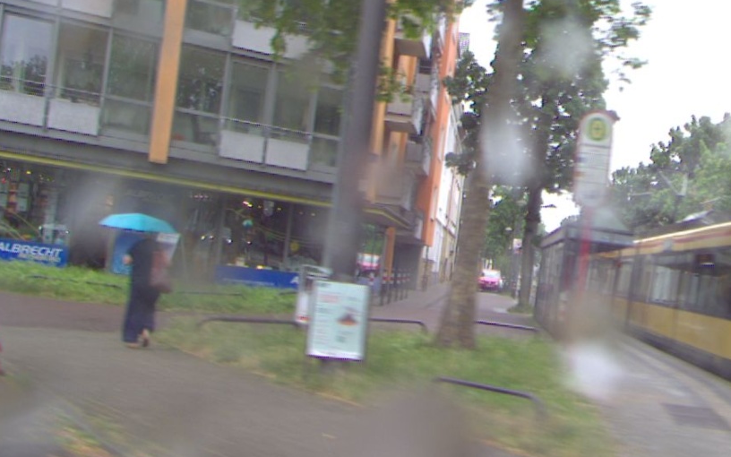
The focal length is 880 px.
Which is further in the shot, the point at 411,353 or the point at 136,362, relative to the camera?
the point at 411,353

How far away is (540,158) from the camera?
99.1 feet

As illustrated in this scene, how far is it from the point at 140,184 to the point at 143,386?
52.7ft

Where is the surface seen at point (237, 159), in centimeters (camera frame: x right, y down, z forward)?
(-317, -169, 2401)

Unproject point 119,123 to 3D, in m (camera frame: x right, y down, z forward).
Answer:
(-5.86, -2.44, 23.44)

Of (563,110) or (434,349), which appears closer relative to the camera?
(434,349)

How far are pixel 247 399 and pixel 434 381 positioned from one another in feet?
7.17

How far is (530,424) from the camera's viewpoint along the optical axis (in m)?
8.31

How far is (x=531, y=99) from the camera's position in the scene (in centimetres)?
3073

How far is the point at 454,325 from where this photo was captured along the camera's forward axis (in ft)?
42.6

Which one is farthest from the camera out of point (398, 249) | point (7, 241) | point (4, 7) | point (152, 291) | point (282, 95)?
point (398, 249)

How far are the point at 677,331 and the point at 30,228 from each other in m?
19.3

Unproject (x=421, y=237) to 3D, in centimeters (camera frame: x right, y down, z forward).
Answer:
(255, 39, 3946)

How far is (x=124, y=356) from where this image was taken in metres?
11.4

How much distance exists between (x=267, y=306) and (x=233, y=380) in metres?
10.4

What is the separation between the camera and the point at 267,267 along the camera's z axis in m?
30.3

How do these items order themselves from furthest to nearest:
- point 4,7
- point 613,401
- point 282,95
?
point 282,95 → point 4,7 → point 613,401

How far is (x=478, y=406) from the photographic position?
8761mm

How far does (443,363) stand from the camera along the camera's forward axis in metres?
11.9

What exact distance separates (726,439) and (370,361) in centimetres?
459

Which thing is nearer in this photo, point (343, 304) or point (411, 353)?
point (343, 304)

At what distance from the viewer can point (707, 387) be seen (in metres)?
12.0

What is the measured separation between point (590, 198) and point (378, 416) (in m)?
5.43
